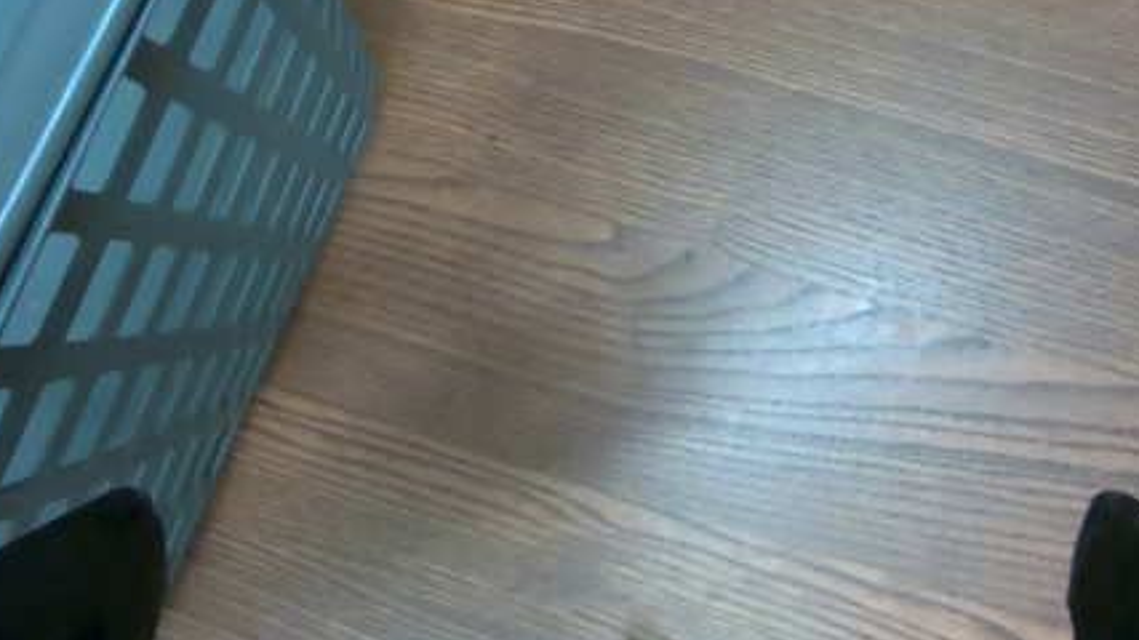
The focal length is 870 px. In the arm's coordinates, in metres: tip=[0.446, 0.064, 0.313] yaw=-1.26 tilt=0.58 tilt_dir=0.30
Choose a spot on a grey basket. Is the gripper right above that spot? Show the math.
Grey basket: pixel (62, 73)
Where the gripper would land: (599, 386)
Offset right in the image ≈ -0.095 m
Offset up in the image ≈ 0.067 m
Image right, in the arm's axes = (cos(yaw), sin(yaw)) = (cos(-1.26), sin(-1.26)) = (0.306, -0.952)
Image up, in the arm's axes = (-sin(yaw), cos(yaw)) = (0.952, 0.306)
Move = offset right × image right + offset up × image up = -0.095 × (0.306, -0.952) + 0.067 × (0.952, 0.306) = (0.035, 0.111) m
Target = tip + move = (0.446, 0.064) + (0.035, 0.111) = (0.481, 0.175) m
Distance to move = √(0.035² + 0.111²) = 0.116 m
Lined up (within 0.02 m)? 0.116 ≥ 0.02, so no
